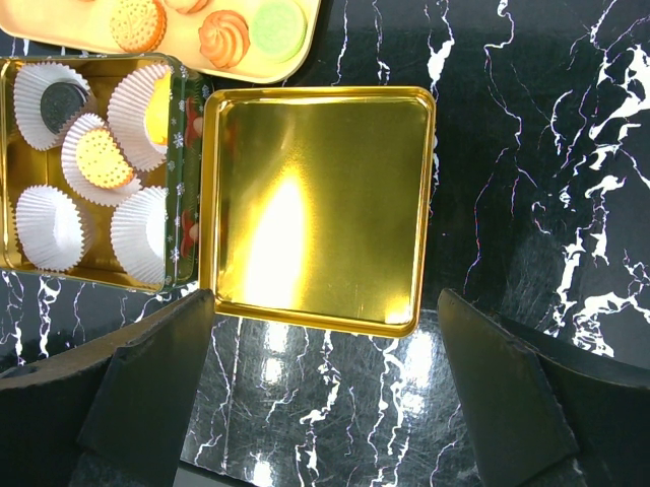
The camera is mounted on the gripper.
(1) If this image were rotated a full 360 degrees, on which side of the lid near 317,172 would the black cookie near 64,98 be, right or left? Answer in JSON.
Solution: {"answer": "left"}
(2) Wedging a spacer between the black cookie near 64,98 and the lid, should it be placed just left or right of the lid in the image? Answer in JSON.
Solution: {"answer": "left"}
